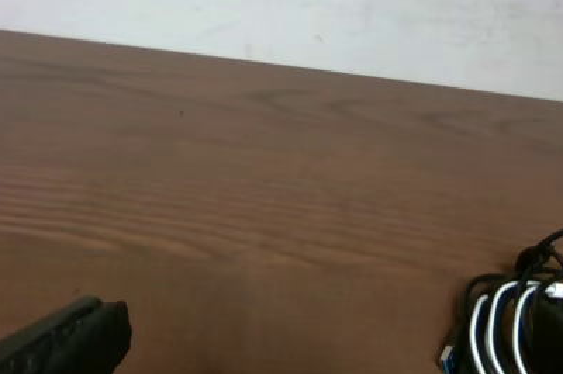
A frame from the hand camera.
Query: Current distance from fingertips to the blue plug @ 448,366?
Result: I'd put it at 21 centimeters.
